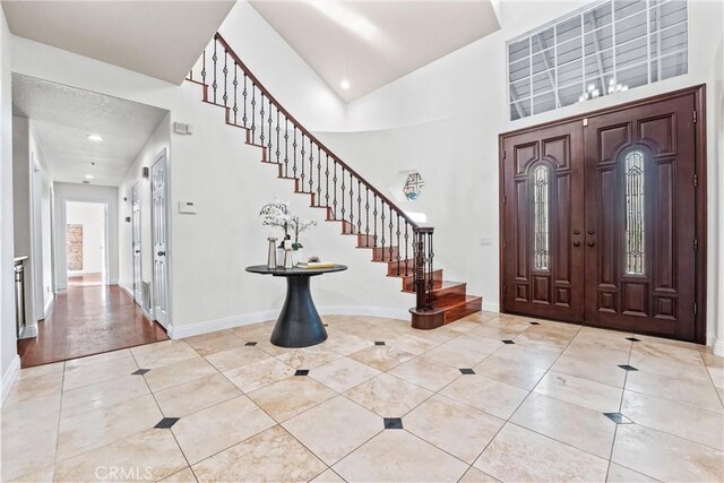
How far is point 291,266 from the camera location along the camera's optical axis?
3191 mm

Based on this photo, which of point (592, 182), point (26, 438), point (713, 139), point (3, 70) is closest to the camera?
point (26, 438)

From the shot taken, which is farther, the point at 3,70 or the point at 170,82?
the point at 170,82

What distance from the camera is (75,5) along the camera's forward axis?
2.27 meters

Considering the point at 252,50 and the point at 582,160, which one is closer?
the point at 582,160

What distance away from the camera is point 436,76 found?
520cm

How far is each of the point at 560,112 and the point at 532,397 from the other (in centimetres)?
350

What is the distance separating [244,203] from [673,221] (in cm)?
468

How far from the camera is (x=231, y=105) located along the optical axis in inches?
208

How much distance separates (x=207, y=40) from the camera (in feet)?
8.76

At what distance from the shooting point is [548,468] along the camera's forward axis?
145 cm

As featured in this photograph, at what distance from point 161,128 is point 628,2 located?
5.59 meters

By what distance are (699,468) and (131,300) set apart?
23.4 feet

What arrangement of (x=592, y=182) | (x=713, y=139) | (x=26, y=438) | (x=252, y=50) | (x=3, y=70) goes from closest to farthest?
(x=26, y=438) → (x=3, y=70) → (x=713, y=139) → (x=592, y=182) → (x=252, y=50)

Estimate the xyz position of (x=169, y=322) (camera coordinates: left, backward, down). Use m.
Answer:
(2.15, -3.55, 0.91)

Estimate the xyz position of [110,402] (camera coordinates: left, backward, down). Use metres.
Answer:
(1.66, -2.09, 1.06)

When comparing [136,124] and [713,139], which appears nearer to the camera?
[713,139]

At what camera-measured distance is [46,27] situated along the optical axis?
2512 mm

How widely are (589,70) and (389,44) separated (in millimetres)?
2964

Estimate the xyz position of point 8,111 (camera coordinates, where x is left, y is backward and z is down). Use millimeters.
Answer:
(2708, -2436, -997)

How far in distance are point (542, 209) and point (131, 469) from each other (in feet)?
15.0

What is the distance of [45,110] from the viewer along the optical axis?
3.38 m

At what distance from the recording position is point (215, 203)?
12.1ft
